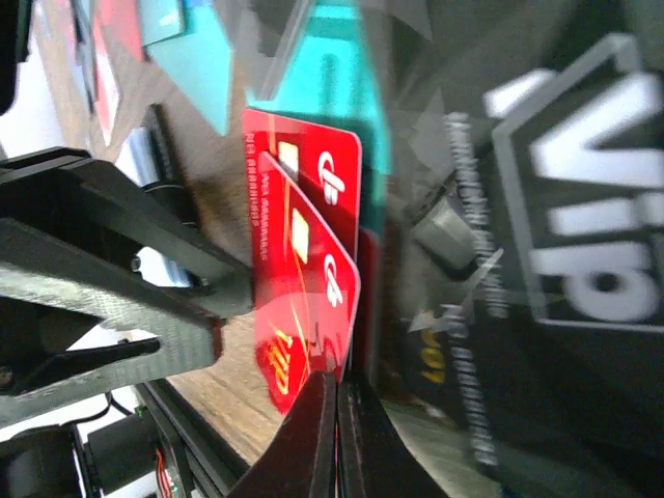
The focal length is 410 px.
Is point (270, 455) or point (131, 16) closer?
point (270, 455)

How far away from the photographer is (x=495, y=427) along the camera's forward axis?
63 mm

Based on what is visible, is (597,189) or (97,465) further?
(97,465)

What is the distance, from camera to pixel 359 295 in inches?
3.44

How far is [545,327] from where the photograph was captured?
0.170 ft

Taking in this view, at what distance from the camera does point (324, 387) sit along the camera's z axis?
0.083m

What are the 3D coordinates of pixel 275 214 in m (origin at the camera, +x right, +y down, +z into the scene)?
(-0.014, -0.009, 0.107)

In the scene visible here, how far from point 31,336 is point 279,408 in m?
0.081

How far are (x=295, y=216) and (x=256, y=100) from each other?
0.033 meters

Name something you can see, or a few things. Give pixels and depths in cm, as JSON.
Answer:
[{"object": "black VIP card", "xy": [560, 208], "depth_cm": 4.7}]

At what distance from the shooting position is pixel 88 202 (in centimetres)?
14.1

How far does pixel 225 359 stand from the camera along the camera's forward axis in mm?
191

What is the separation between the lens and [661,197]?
1.53 inches

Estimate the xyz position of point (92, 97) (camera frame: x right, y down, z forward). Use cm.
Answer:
(-18.4, -11.8, 31.1)

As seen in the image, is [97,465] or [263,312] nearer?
[263,312]

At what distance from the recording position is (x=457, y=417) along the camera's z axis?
2.79 inches

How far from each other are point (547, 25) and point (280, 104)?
0.064m

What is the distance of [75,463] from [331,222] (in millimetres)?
435
